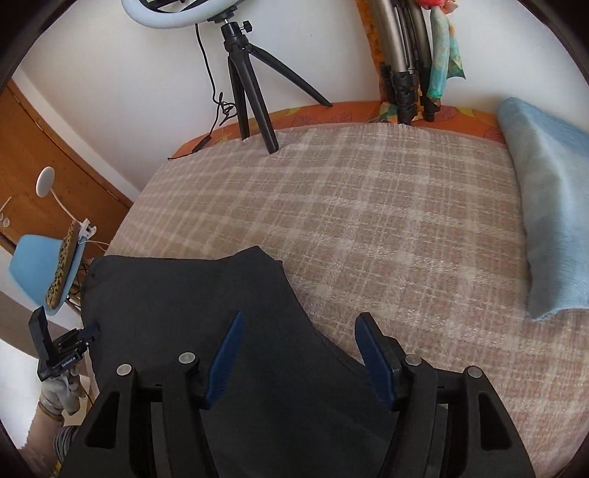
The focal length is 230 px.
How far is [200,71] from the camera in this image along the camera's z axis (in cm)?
31.5

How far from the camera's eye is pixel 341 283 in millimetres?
159

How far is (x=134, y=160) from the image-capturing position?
0.900m

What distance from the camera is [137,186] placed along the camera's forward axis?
4.476 feet

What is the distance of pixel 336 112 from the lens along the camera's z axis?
0.286 metres

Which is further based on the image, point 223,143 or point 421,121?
point 223,143

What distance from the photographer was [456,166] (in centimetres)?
16.2

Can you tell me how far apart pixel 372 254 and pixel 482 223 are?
0.096 meters

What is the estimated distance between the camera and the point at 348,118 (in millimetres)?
265

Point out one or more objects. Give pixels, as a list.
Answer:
- folded light-blue cloth (552, 206)
- dark fabric (191, 305)

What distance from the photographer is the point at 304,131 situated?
274 millimetres

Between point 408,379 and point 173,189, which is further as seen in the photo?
point 173,189

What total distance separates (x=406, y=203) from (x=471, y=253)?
0.220 ft

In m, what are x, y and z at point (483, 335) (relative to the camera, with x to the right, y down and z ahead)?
(0.117, 0.051, 0.099)

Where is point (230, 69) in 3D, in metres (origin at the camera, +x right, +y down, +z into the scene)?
(-0.092, -0.255, 0.224)

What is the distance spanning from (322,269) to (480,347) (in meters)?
0.129

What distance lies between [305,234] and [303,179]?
7.1 centimetres

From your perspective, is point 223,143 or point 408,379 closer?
point 408,379
